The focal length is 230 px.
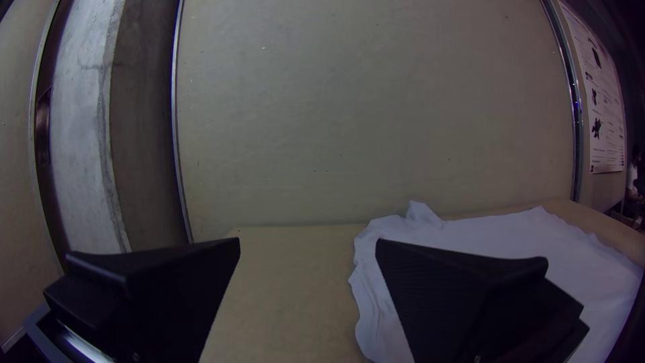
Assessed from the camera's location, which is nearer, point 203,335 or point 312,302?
point 203,335

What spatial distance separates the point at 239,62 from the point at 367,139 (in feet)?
1.274

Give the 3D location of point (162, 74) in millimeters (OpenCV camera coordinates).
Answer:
(-431, -328, 535)

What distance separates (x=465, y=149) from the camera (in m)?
0.523

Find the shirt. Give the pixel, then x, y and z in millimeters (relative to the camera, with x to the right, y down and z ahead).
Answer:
(491,235), at (382, 107, 363)

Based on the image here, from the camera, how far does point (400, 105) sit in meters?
0.523

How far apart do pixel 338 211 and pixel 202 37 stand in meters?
0.626

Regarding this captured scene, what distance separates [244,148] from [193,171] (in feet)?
0.558

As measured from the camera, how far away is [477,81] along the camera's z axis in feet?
1.582

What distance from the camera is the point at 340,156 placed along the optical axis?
0.560m

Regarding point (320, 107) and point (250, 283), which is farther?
point (320, 107)

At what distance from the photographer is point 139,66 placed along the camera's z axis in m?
0.442

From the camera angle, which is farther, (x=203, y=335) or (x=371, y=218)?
(x=371, y=218)

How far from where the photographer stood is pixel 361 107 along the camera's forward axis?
1.750 feet

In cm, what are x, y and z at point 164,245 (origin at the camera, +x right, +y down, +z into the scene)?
(-40.5, 17.3, 55.0)

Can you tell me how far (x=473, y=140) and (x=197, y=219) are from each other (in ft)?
2.684

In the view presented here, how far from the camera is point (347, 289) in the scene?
0.295 meters

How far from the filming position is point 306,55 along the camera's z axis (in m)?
0.518
